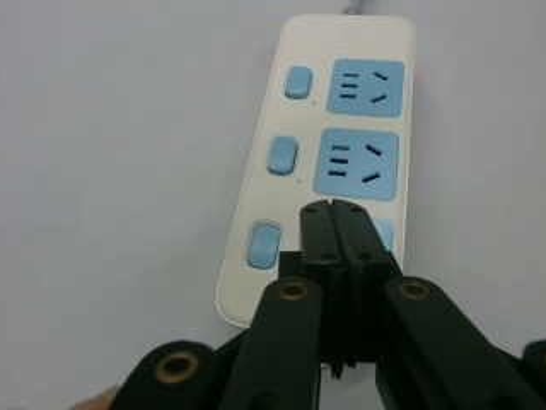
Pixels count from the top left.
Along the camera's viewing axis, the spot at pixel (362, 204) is 150 millimetres out.
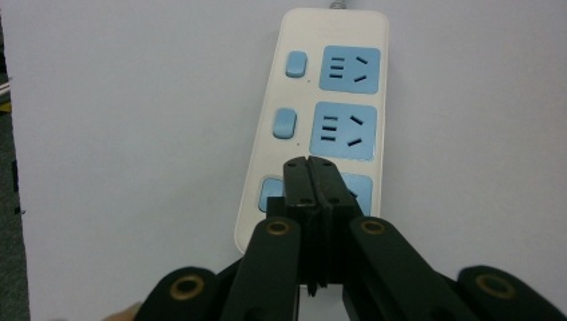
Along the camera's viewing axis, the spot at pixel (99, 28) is 253 millimetres out.
